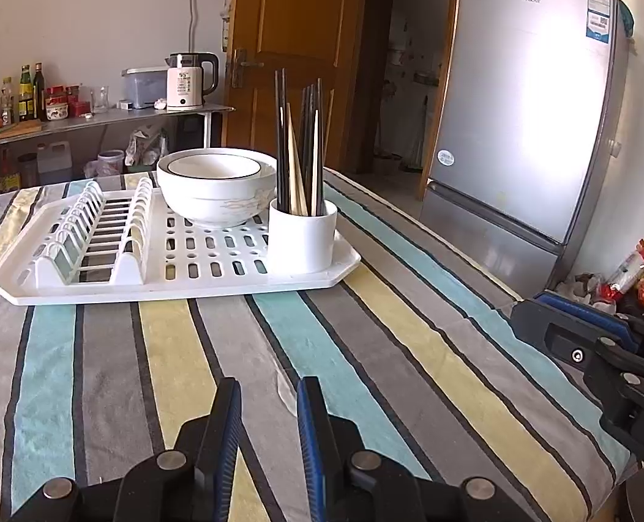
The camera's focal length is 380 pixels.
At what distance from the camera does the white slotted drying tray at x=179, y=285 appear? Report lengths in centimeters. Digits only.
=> 32.8
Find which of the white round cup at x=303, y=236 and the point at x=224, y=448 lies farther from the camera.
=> white round cup at x=303, y=236
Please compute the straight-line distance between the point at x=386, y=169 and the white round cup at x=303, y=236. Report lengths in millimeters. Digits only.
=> 3546
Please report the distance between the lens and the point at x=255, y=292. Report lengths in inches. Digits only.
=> 13.2
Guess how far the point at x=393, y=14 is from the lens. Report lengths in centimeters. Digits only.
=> 317.8
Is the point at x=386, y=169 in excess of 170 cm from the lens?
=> yes
